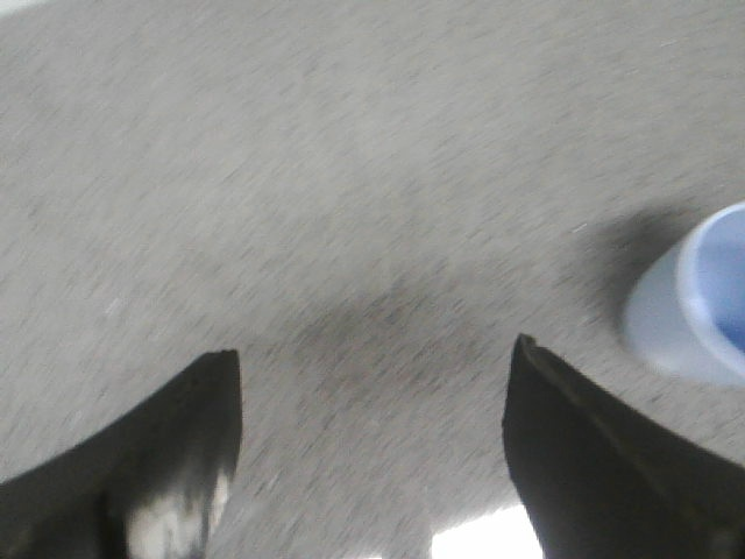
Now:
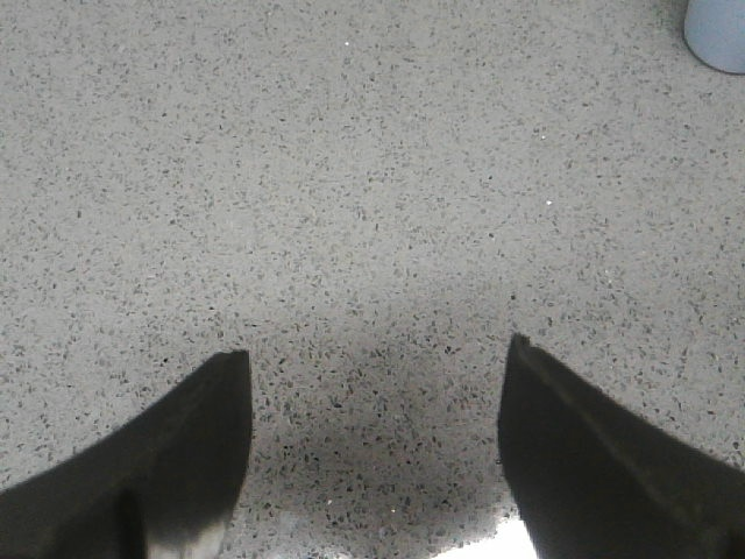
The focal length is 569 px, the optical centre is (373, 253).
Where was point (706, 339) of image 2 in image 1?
out of view
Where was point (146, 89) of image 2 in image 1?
hidden
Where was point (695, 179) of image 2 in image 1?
hidden
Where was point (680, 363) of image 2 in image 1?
out of view
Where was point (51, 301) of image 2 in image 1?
out of view
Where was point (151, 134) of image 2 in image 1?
hidden
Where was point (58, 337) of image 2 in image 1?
out of view
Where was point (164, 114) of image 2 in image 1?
hidden
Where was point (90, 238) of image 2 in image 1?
out of view
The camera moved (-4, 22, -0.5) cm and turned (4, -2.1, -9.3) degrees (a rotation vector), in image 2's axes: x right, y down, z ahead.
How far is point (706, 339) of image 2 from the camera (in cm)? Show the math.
Match in image 1: out of view, so can't triangulate
Depth ≈ 26.8 cm
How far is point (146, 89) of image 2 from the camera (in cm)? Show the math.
Match in image 1: hidden, so can't triangulate
Depth ≈ 32.5 cm
